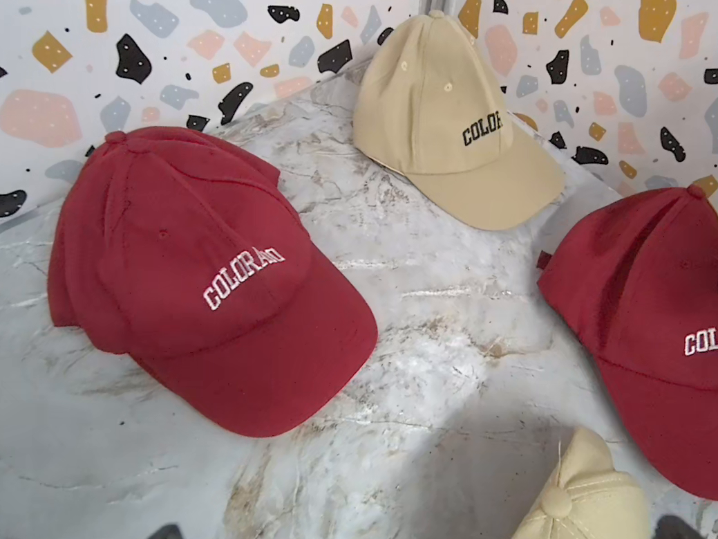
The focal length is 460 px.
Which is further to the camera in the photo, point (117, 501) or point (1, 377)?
point (1, 377)

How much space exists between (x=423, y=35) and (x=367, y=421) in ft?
1.190

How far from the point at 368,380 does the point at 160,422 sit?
15.7cm

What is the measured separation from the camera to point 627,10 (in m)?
0.485

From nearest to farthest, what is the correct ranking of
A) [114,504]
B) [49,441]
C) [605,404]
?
[114,504]
[49,441]
[605,404]

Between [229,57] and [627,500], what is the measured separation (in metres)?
0.524

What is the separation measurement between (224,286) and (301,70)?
1.122 ft

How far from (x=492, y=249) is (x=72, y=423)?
1.248 feet

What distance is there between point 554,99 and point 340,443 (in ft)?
1.643

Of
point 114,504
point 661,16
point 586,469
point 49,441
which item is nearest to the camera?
point 586,469

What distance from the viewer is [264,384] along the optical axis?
0.358m

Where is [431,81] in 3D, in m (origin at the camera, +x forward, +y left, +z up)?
(0.491, -0.080, 0.186)

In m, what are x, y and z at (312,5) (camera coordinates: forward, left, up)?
(0.550, 0.050, 0.283)

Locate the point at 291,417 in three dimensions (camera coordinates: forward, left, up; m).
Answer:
(0.350, 0.047, -0.103)

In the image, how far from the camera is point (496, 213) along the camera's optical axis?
19.00 inches

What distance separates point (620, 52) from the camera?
51.0 centimetres

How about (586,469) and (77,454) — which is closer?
(586,469)

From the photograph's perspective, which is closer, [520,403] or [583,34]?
[520,403]

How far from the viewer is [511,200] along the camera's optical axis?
491mm

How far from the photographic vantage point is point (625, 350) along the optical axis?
1.208 feet

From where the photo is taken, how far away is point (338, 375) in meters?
0.364

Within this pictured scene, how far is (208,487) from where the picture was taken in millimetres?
340

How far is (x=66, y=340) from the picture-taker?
1.308ft
